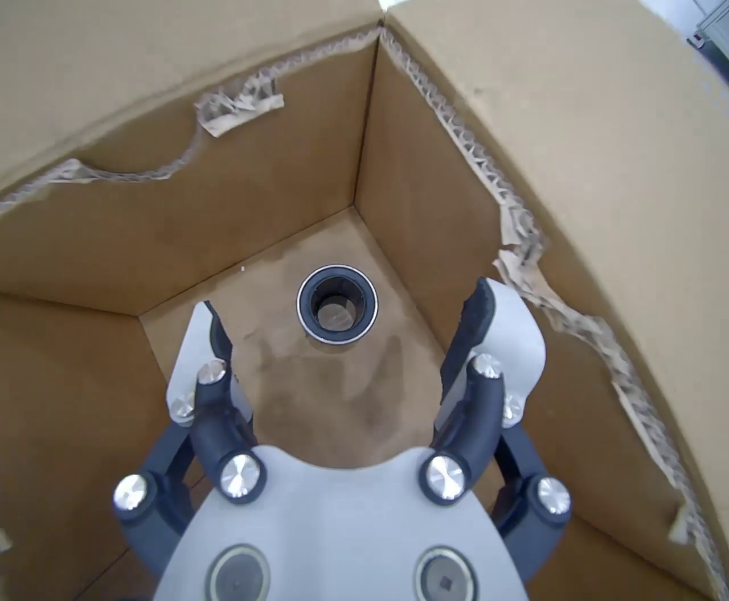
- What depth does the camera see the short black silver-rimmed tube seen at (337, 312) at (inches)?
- 9.2 inches
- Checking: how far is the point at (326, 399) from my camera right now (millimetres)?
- 223 millimetres
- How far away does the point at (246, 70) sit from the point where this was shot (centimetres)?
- 10.2 centimetres
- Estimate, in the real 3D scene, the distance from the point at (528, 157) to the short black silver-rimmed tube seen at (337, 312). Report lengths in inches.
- 6.7 inches
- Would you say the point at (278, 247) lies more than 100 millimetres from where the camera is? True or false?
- True
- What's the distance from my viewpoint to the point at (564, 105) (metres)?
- 0.101 metres
